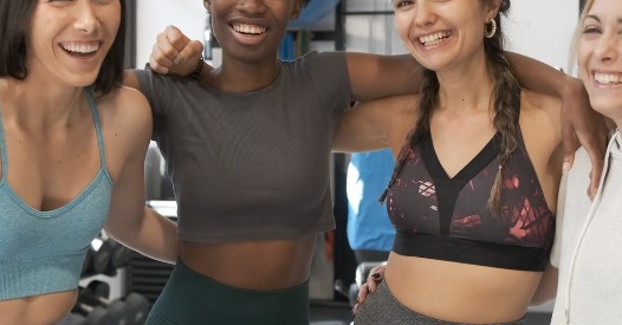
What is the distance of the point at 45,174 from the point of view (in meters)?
1.72

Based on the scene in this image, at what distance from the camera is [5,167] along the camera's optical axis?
164 centimetres

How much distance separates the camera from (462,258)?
73.5 inches

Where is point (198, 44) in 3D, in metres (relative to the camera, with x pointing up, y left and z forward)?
(0.25, 0.24, 2.21)

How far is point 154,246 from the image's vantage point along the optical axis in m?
2.20

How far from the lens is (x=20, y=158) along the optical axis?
1668mm

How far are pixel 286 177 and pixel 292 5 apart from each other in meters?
0.40

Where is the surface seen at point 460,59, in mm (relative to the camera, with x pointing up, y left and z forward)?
(189, -275, 1935)

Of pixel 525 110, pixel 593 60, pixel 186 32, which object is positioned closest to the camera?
pixel 593 60

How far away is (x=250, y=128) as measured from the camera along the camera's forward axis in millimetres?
2150

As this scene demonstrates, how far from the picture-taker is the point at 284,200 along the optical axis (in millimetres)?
2131

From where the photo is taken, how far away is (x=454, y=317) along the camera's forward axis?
1860mm

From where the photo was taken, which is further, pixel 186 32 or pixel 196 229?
pixel 186 32

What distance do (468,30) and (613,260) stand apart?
1.76 ft

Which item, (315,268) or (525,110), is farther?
(315,268)

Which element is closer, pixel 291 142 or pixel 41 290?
pixel 41 290

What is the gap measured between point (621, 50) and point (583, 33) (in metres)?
0.09

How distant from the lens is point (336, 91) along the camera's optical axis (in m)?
2.24

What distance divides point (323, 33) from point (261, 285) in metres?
4.75

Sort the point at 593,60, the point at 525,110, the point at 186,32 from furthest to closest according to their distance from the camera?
1. the point at 186,32
2. the point at 525,110
3. the point at 593,60

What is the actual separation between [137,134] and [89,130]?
13cm

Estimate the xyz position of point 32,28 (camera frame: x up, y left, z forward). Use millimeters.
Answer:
(220, 460, 1709)

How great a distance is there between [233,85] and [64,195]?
1.96 feet
